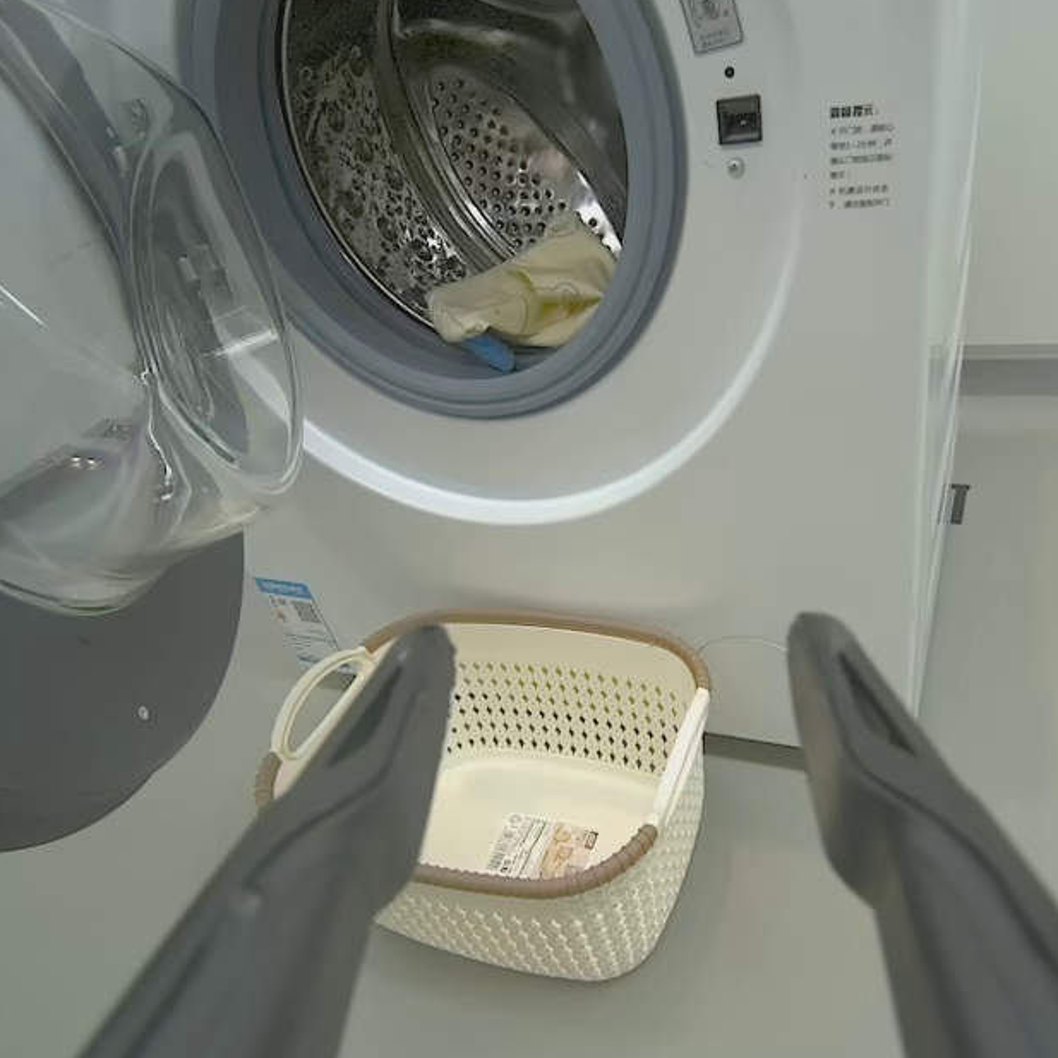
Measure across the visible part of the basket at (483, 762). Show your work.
Physical size ≈ 23.3 cm
Endpoints: (452, 950), (508, 614)
Size in the image = √((508 − 452)² + (950 − 614)²) = 341 px
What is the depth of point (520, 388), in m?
0.54
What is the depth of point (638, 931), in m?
0.48
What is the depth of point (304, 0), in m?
0.51
